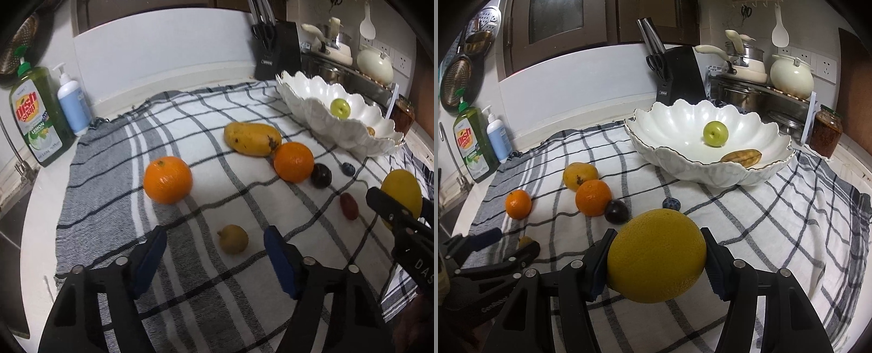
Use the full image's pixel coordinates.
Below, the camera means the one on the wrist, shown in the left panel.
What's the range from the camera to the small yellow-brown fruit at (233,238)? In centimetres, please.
11.8 centimetres
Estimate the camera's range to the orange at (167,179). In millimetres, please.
139 millimetres
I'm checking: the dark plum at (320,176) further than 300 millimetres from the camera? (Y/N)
N
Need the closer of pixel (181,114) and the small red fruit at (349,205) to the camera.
the small red fruit at (349,205)
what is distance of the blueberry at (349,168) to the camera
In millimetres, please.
168 millimetres
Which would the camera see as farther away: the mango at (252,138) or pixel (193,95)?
pixel (193,95)
